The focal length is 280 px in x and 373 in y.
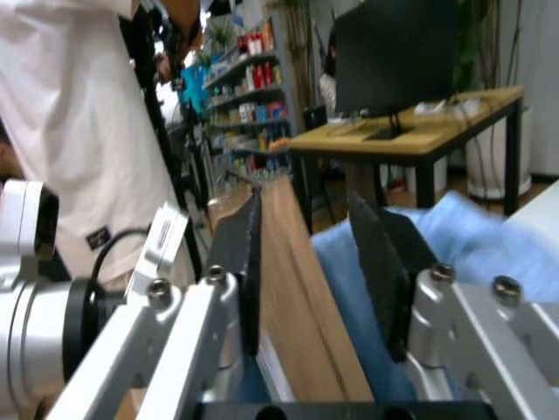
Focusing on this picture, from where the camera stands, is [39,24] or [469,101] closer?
[39,24]

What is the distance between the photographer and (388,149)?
46.17 inches

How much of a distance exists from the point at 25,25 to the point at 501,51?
2794 mm

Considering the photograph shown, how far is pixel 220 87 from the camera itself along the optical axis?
157.09 inches

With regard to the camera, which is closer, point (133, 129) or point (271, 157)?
point (133, 129)

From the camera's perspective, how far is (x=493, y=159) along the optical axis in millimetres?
2017

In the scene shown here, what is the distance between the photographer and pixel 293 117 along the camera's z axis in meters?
2.748

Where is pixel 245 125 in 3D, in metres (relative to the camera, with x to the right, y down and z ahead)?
(-0.368, -0.725, 3.172)

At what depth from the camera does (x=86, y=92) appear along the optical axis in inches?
23.25

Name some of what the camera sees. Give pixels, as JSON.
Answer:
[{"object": "carton", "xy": [301, 297]}]

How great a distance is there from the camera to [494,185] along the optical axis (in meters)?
2.048

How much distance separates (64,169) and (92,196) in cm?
6.6

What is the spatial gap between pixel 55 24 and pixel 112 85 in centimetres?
11.9

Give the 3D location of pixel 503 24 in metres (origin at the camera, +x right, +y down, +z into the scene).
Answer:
(1.685, -1.048, 2.099)

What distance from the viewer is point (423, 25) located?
103.0 cm

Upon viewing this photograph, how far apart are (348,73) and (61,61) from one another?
1180 mm

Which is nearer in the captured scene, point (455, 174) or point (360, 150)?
point (360, 150)

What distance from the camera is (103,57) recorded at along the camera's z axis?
602mm
